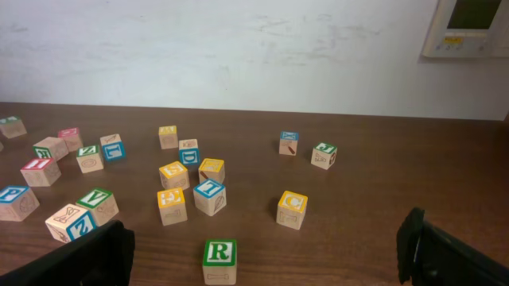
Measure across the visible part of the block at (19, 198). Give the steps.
True span ≈ 4.3 cm
Edges: (19, 186), (19, 221)
Span in pixels = 221 - 186 = 35 px
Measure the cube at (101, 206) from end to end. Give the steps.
True span ≈ 4.0 cm
Edges: (88, 193), (112, 217)
Span in pixels = sqrt((112 - 88)^2 + (217 - 193)^2) = 34 px
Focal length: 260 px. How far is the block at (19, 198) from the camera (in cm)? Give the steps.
Distance from the camera = focal length * true span / span in pixels = 260 * 4.3 / 35 = 31.9 cm
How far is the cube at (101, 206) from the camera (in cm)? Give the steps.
Distance from the camera = focal length * true span / span in pixels = 260 * 4.0 / 34 = 30.6 cm
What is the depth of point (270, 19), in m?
0.53
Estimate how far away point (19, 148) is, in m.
0.46
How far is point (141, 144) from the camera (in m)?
0.48
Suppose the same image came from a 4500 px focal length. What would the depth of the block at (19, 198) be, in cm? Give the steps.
Distance from the camera = focal length * true span / span in pixels = 4500 * 4.3 / 35 = 552.9 cm
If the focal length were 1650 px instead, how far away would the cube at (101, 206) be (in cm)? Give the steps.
Distance from the camera = focal length * true span / span in pixels = 1650 * 4.0 / 34 = 194.1 cm
